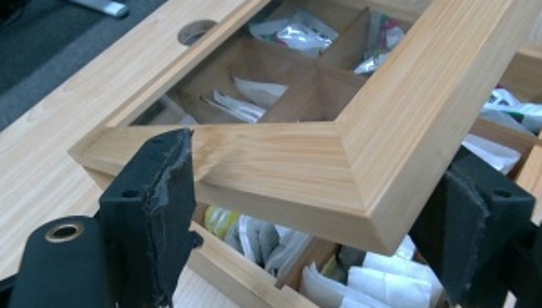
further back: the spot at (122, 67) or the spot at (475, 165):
the spot at (122, 67)
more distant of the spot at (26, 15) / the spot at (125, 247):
the spot at (26, 15)
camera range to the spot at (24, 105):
1.475m
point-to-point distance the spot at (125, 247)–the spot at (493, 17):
0.098m
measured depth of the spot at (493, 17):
0.095m
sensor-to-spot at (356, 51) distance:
0.305m
